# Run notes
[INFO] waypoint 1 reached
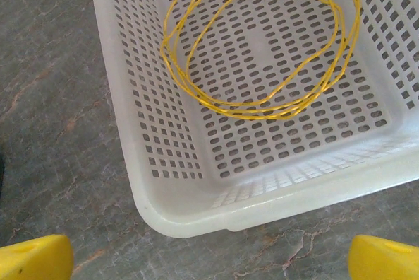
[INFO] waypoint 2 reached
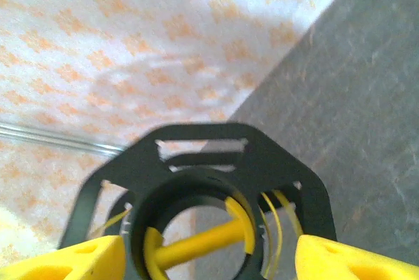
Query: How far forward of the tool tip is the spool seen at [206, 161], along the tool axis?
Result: 23 cm
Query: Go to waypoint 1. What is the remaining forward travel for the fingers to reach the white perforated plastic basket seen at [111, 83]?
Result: 16 cm
